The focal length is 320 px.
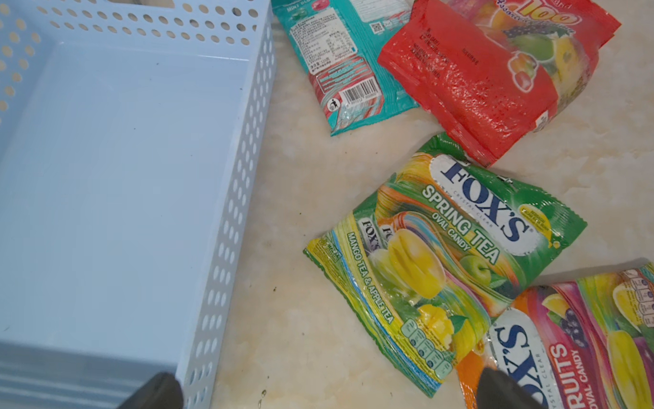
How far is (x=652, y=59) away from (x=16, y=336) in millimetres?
602

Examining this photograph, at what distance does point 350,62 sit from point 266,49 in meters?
0.080

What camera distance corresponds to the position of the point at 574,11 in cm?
26.8

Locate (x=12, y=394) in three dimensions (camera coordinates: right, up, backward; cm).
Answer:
(-22.4, -12.5, -23.5)

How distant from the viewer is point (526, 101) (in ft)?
0.777

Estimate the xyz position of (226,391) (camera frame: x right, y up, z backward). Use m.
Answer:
(-0.072, -0.125, -0.236)

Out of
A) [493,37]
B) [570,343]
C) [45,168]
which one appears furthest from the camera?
[45,168]

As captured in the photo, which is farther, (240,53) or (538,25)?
(240,53)

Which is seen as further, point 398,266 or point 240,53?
point 240,53

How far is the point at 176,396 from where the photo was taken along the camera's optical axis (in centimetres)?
8.8

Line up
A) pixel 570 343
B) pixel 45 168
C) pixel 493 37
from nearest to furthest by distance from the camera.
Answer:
pixel 570 343 → pixel 493 37 → pixel 45 168

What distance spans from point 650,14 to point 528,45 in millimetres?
206

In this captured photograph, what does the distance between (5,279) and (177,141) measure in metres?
0.165

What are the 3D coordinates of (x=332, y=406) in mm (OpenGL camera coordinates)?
(4, -134, -234)

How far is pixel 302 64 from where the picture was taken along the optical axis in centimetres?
30.3

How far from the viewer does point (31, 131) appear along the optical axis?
0.297m

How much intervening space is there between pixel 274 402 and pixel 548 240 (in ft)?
0.762

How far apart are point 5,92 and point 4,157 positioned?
0.175 ft

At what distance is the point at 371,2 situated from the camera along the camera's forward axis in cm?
30.7

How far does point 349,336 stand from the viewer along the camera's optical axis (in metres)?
0.247

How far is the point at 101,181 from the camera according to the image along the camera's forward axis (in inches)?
11.09

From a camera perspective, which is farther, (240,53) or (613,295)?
(240,53)

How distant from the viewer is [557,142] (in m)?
0.286
